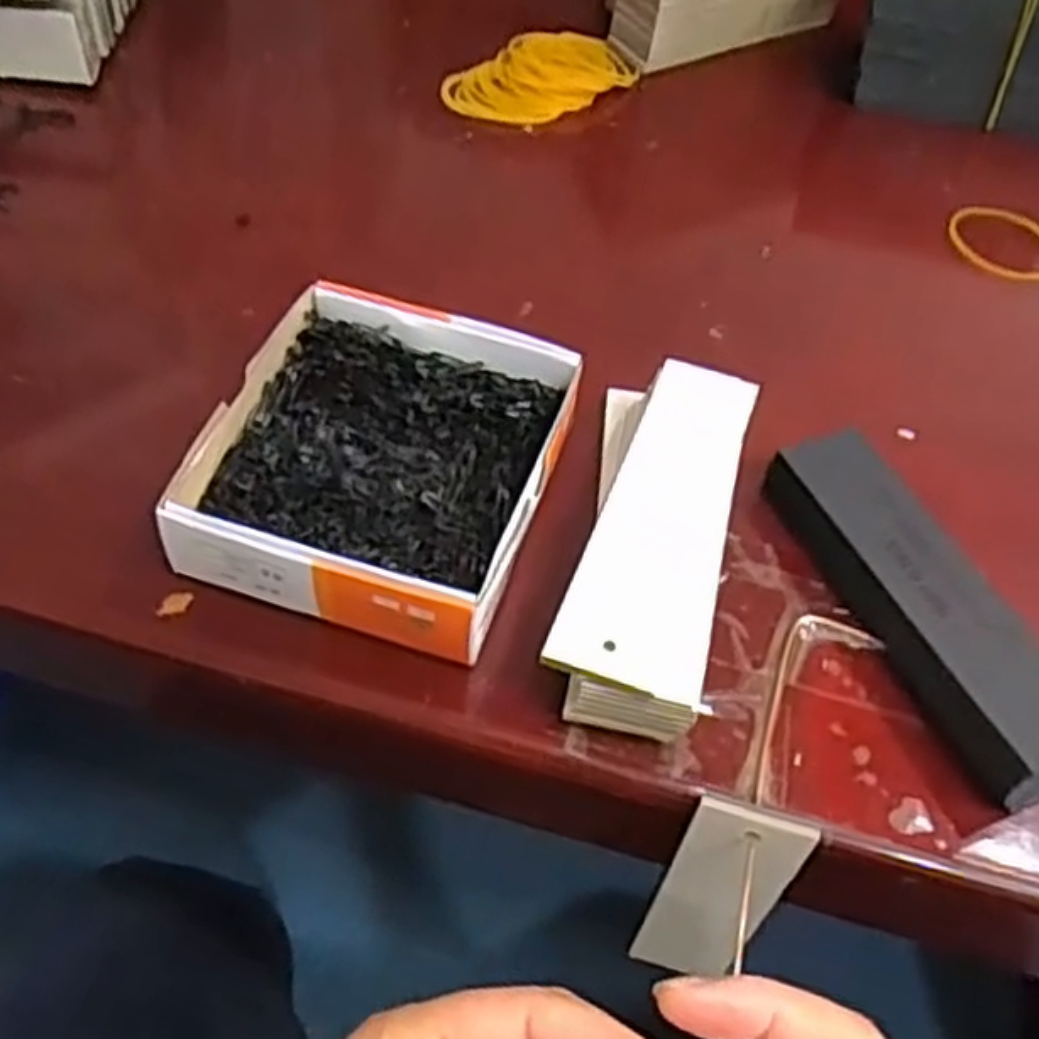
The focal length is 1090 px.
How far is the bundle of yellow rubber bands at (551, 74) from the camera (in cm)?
52.9
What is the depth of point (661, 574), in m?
0.324
